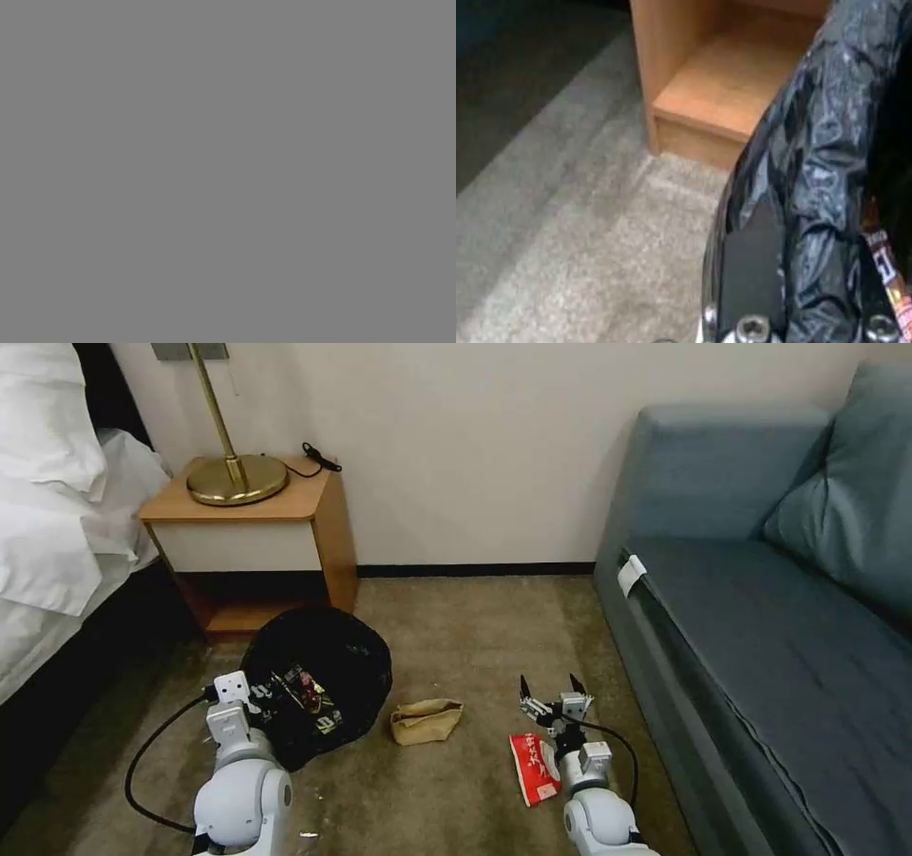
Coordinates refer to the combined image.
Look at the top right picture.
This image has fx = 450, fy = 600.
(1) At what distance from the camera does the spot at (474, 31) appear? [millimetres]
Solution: ~562 millimetres
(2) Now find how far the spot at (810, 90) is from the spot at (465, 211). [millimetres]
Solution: ~660 millimetres
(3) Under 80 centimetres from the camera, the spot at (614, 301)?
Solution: yes
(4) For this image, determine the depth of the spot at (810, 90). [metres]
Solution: ~0.110 metres
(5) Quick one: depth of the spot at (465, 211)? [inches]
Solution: ~26.6 inches
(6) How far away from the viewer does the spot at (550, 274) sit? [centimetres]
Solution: ~58.7 centimetres
